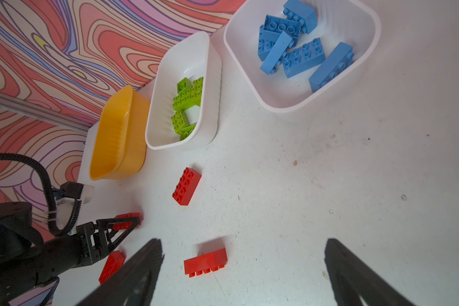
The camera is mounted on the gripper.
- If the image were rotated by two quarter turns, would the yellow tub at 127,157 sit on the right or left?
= right
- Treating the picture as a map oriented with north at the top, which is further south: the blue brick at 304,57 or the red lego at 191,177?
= the red lego
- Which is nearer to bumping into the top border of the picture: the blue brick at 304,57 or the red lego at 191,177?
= the blue brick
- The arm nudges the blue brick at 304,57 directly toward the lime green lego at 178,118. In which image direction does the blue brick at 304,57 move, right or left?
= left
